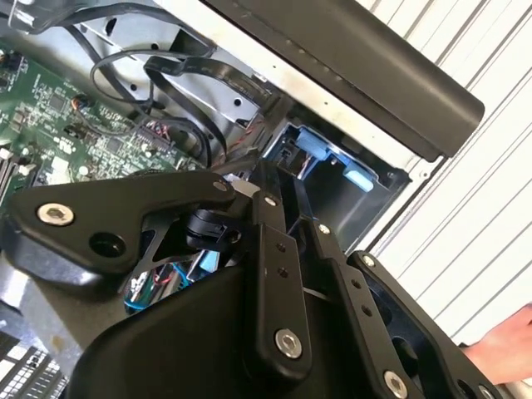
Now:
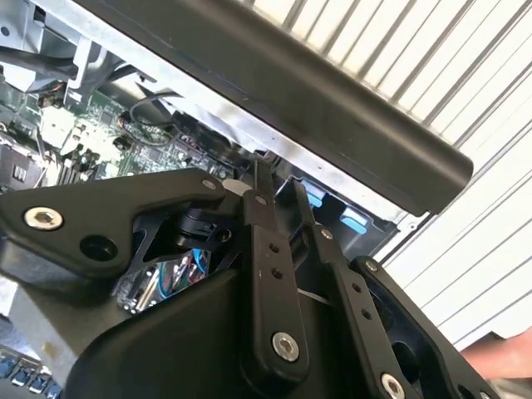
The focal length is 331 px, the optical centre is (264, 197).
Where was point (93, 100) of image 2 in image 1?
[41, 81]
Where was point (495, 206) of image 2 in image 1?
[468, 199]
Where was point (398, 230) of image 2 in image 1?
[410, 180]
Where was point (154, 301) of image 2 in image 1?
hidden
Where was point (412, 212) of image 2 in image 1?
[425, 157]
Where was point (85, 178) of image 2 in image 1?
[25, 172]
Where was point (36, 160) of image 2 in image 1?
out of view
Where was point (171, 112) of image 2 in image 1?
[135, 97]
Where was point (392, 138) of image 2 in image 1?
[404, 69]
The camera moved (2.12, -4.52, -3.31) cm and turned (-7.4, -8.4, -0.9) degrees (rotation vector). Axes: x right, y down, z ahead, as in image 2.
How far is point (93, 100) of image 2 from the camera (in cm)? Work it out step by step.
Match in image 1: (41, 81)
Lens distortion: small
With the camera's turn undone = (41, 81) rotated by (7.4, 8.4, 0.9) degrees = (98, 40)
Parallax in y = 40 - 100 = -60 px
Pixels from centre = 40 - 197 = -157 px
Depth = (focal length · move down - pixels from centre · move ahead) / parallax = (331 · (-4.52) - (-157) · (-3.31)) / (-60) = (-1496.12 - 519.67) / (-60) = -2015.79 / (-60) = 33.6 cm
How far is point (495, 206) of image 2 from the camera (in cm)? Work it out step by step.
Match in image 1: (468, 199)
Lens distortion: small
With the camera's turn undone = (468, 199) rotated by (7.4, 8.4, 0.9) degrees = (544, 158)
Parallax in x = 544 - 495 = 49 px
Pixels from centre = 544 - 264 = 280 px
Depth = (focal length · move right - pixels from centre · move ahead) / parallax = (331 · 2.12 - 280 · (-3.31)) / 49 = (701.72 - (-926.8)) / 49 = 1628.52 / 49 = 33.2 cm
